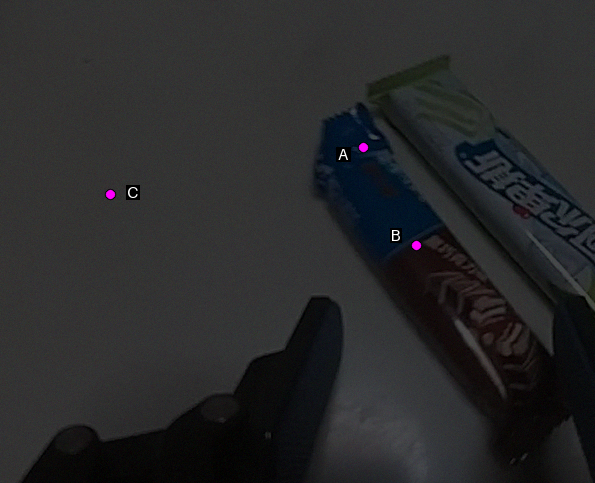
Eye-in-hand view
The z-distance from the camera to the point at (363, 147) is 15 cm.
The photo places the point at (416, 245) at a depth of 14 cm.
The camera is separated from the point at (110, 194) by 16 cm.
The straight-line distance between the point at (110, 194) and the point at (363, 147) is 8 cm.
